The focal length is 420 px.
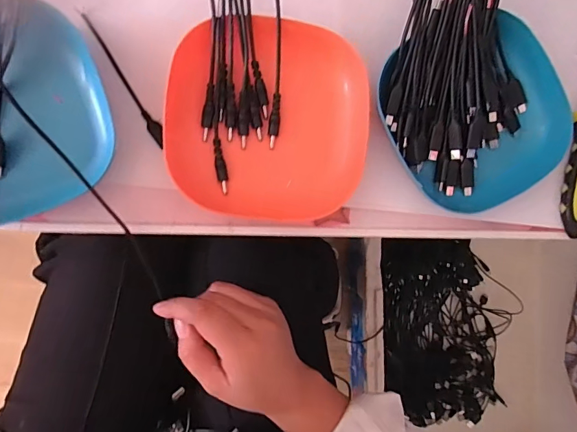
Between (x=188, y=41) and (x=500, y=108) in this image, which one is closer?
(x=188, y=41)

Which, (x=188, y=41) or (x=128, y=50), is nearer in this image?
(x=188, y=41)

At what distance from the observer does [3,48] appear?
0.300 m

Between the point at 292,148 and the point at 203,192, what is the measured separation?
0.076 m

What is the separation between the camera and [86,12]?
1.047 ft

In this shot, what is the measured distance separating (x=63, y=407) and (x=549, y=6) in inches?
21.19

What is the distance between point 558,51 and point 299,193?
0.259 metres

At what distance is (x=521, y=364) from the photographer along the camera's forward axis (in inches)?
32.16

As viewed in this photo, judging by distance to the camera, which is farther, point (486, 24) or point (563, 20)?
point (563, 20)

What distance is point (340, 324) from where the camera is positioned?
2.763 ft

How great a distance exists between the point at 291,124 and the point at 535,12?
0.236 metres

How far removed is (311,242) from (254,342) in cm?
43.8

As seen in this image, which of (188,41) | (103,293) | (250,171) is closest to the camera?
(188,41)

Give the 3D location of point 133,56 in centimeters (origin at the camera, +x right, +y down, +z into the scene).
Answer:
(-11.7, -12.1, 33.8)

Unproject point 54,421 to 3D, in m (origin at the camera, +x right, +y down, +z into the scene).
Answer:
(-0.198, 0.176, 0.367)

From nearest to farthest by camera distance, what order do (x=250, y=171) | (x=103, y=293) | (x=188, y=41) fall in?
1. (x=188, y=41)
2. (x=250, y=171)
3. (x=103, y=293)

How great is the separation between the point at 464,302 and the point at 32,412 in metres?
0.710

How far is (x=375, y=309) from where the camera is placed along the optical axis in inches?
26.81

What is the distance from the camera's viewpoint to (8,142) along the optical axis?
12.23 inches

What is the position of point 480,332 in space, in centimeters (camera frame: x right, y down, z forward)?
(39.2, 23.8, 83.1)

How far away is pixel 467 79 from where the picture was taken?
0.316 meters

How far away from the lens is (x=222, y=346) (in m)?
0.304

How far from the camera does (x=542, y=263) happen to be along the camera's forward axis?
83.2 centimetres
